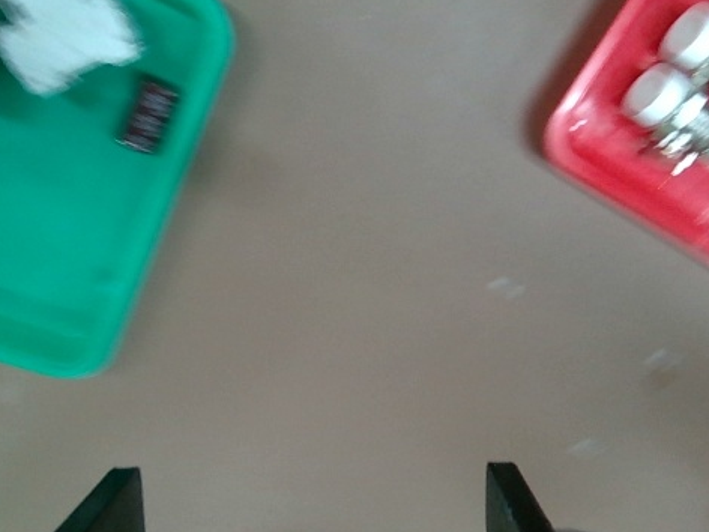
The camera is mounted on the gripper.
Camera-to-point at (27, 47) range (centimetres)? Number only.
37.0
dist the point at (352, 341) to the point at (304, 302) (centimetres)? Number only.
6.3
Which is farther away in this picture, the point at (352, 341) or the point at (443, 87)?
point at (352, 341)
